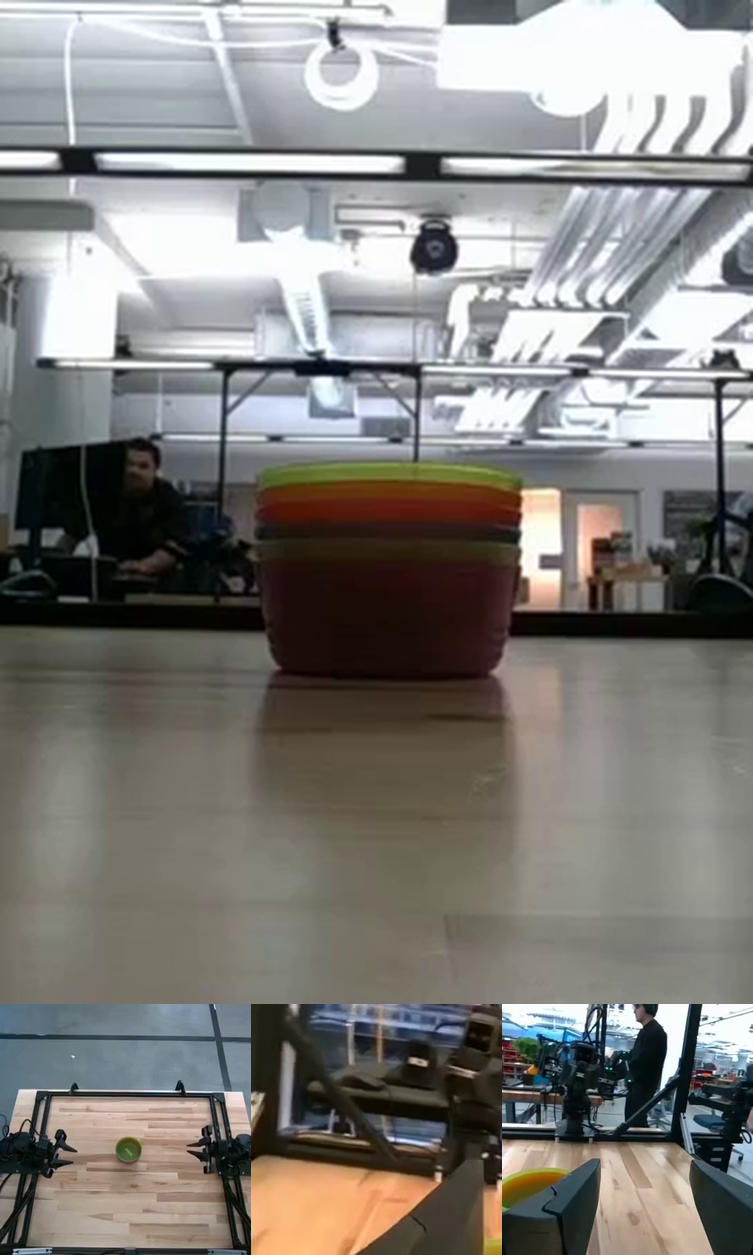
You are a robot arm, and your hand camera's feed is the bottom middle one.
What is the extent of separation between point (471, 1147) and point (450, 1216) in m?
0.690

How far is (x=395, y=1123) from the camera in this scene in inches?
47.01

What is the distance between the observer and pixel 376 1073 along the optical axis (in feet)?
4.372

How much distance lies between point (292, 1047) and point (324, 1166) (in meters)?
0.204

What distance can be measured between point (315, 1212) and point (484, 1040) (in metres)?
0.325

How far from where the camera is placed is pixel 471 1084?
584mm

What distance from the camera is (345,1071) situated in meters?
1.322

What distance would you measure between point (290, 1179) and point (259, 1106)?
0.490 feet

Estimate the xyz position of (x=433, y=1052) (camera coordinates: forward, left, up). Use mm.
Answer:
(616, -81, 109)

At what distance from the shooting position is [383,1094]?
1153mm

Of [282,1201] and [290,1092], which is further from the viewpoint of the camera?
[290,1092]

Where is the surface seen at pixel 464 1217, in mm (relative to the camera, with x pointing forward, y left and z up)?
(73, -15, -15)

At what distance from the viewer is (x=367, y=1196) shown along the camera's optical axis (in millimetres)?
680

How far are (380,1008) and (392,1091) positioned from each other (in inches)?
104.79

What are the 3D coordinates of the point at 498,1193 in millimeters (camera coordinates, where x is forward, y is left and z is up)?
(715, -203, -107)

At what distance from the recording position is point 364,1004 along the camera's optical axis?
370.7 centimetres

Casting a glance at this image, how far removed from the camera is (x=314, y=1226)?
0.581m

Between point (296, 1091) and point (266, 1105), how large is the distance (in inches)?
4.28

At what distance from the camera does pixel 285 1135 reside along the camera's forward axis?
84.9 centimetres
